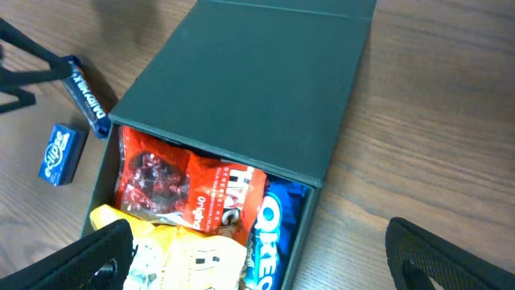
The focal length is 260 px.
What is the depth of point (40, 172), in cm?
34.7
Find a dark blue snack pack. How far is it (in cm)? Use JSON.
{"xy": [65, 146], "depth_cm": 33.6}
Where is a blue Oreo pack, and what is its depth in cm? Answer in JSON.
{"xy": [274, 229], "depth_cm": 22.6}
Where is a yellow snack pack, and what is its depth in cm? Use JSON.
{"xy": [185, 260], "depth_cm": 21.7}
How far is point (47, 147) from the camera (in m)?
0.38
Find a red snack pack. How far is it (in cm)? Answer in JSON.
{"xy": [187, 189], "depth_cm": 24.0}
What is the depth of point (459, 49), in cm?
23.4
